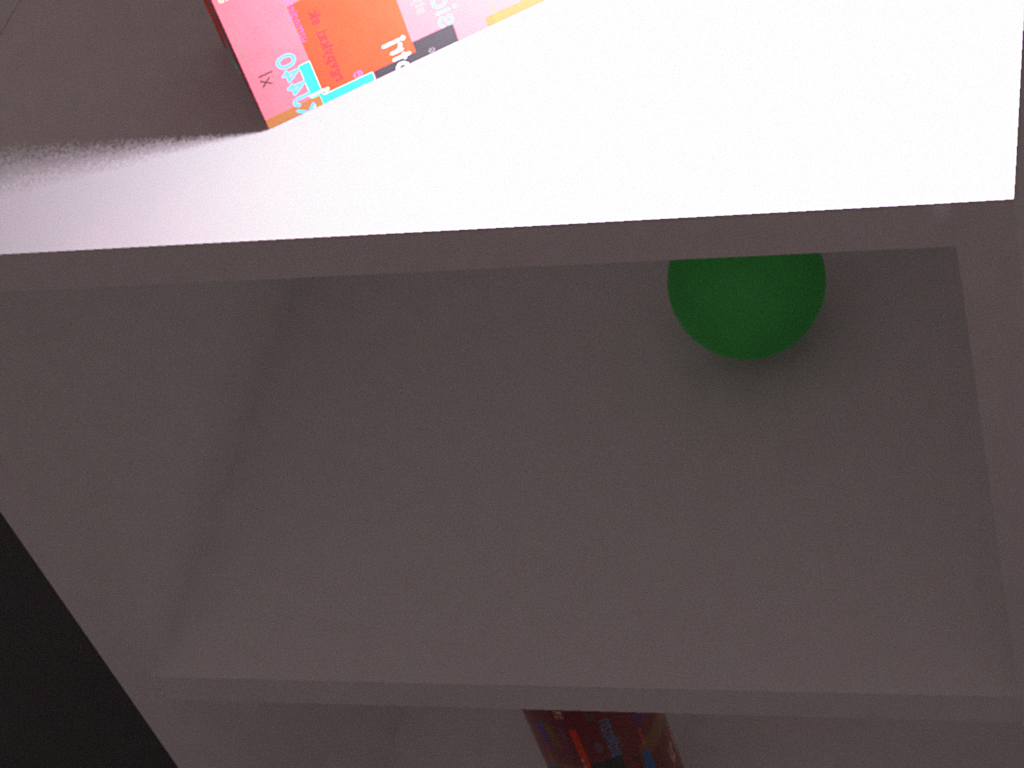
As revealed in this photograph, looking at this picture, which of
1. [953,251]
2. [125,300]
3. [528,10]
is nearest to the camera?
[528,10]

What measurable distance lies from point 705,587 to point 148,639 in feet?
0.642

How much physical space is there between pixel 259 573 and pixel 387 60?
0.239 meters

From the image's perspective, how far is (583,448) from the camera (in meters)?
0.721

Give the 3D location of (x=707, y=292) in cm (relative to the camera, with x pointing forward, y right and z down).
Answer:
(69.4, 6.8, -3.2)

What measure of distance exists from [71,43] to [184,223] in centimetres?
10.7

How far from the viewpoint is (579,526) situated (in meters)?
0.696

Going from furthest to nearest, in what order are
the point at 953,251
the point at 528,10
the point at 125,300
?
1. the point at 953,251
2. the point at 125,300
3. the point at 528,10

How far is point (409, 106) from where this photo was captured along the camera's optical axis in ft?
1.777

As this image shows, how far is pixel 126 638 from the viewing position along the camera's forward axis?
26.95 inches

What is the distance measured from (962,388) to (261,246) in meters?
0.284

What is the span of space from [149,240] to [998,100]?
0.221 metres

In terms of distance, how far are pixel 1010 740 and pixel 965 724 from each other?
0.020 metres

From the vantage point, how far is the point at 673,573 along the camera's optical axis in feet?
2.204

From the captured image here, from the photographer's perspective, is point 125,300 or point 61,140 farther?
point 125,300

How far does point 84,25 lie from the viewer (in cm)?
61.3

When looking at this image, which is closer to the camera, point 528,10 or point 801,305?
point 528,10

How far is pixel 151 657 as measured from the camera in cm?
70.1

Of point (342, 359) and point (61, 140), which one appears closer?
point (61, 140)

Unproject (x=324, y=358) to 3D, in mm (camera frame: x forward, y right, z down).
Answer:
(789, -74, -10)

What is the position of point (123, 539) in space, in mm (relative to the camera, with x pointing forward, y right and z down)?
(684, -133, 53)

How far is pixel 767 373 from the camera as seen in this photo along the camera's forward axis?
722mm

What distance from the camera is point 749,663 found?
25.16 inches
